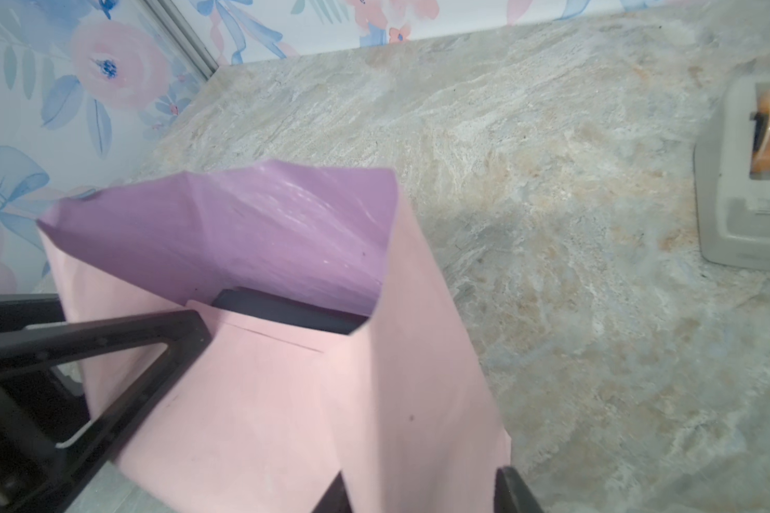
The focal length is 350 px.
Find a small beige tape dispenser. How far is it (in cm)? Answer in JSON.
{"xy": [762, 147], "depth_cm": 21.4}
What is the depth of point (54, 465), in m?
0.120
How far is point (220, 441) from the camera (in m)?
0.136
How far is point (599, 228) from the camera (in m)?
0.271
